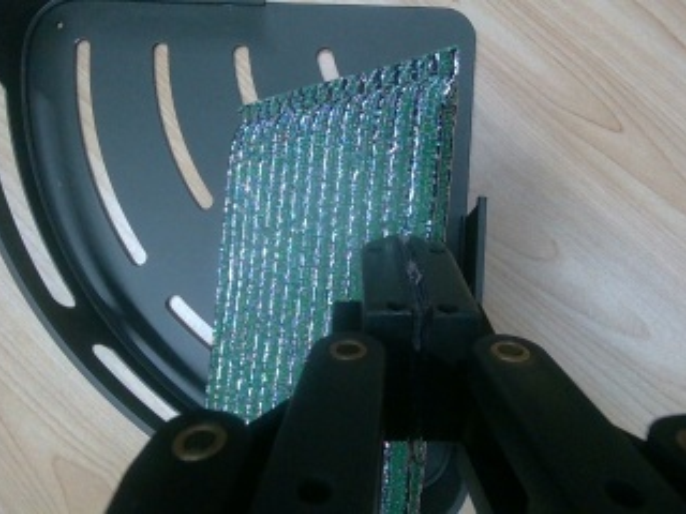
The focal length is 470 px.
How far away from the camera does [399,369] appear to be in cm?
8.0

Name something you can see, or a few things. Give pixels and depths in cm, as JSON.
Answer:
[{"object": "tray", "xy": [39, 129], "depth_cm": 22.9}]

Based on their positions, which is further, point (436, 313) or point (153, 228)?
point (153, 228)

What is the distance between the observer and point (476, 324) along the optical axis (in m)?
0.078

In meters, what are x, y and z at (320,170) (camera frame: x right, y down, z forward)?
(-0.007, -0.029, 0.154)

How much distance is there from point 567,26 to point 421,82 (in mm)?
137

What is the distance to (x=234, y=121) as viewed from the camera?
0.727ft

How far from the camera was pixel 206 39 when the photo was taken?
0.743ft

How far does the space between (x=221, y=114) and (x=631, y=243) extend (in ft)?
0.641

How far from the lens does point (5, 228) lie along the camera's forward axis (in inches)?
7.45

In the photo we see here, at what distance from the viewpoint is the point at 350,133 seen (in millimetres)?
143

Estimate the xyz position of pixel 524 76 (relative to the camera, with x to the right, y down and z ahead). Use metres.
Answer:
(0.084, -0.084, 0.212)

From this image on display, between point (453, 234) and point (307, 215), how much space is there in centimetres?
7.9

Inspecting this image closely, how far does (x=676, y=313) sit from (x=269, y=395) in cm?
17.4

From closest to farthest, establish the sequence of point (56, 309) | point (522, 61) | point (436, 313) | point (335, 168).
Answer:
point (436, 313), point (335, 168), point (56, 309), point (522, 61)

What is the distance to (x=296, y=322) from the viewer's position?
0.153 metres

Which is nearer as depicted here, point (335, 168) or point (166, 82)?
point (335, 168)

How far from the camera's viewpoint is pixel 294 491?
0.048 meters
